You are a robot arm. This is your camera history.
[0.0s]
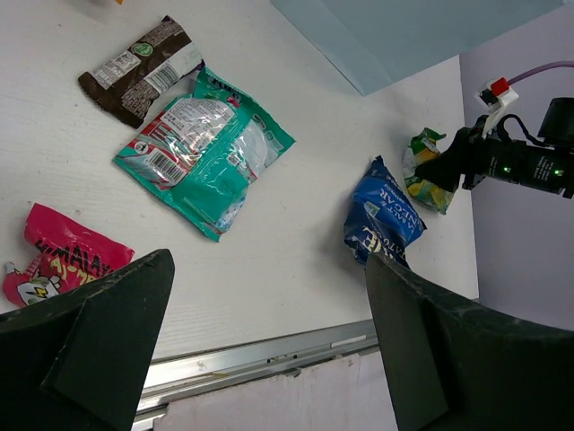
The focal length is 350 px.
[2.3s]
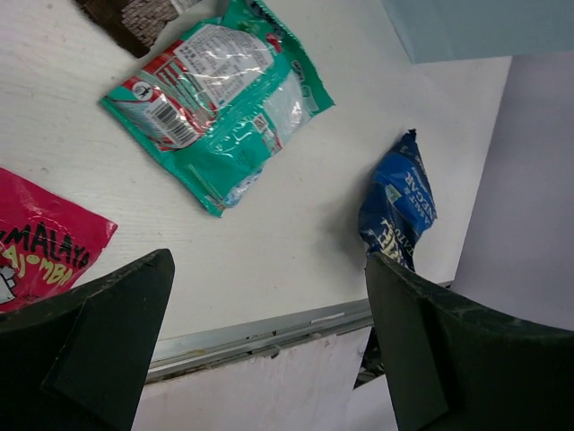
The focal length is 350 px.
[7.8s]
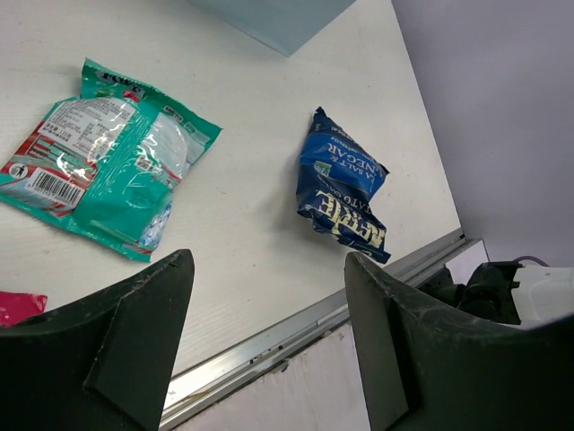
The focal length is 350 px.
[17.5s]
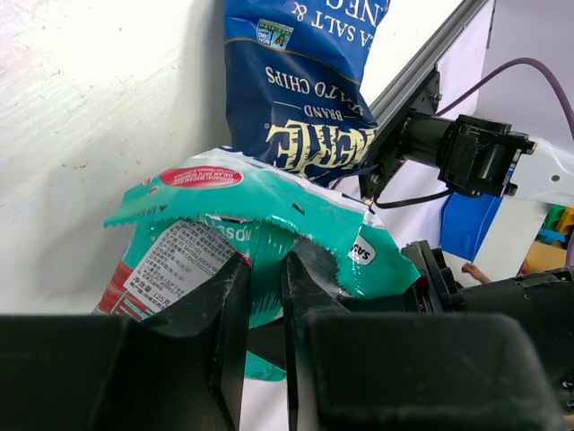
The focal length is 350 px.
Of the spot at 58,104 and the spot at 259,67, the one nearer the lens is the spot at 58,104.
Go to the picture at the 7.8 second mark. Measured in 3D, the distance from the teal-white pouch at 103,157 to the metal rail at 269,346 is 25 cm.
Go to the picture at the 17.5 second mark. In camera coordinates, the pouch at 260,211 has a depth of 12 cm.
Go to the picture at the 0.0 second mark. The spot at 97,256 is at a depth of 29 cm.
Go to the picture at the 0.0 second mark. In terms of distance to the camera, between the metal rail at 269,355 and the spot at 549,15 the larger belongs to the spot at 549,15.
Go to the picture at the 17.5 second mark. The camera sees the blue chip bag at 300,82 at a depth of 23 cm.
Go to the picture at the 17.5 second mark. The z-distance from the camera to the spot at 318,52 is 22 cm.
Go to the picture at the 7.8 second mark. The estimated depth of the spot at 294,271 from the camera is 43 cm.
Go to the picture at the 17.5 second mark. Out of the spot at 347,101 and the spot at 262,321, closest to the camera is the spot at 262,321.
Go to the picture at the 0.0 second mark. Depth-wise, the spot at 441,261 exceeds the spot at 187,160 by 34 cm.
